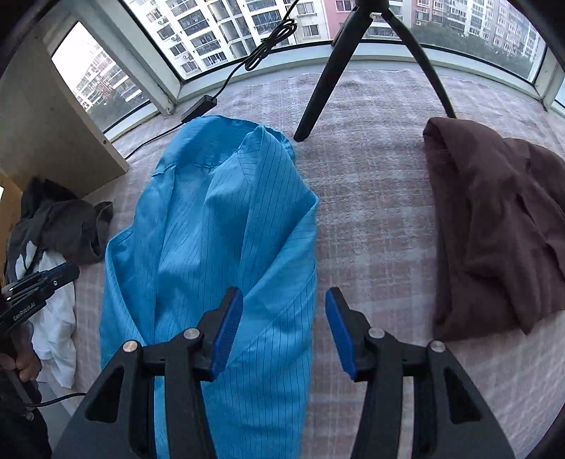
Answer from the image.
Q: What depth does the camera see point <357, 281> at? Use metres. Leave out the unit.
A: 0.166
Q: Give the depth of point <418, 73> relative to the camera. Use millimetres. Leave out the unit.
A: 217
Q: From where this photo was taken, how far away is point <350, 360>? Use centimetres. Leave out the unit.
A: 6.7
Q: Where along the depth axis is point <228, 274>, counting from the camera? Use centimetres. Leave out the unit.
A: 16.8
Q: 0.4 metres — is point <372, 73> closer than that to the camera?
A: Yep
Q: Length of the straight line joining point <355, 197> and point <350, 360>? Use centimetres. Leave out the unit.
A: 15.0
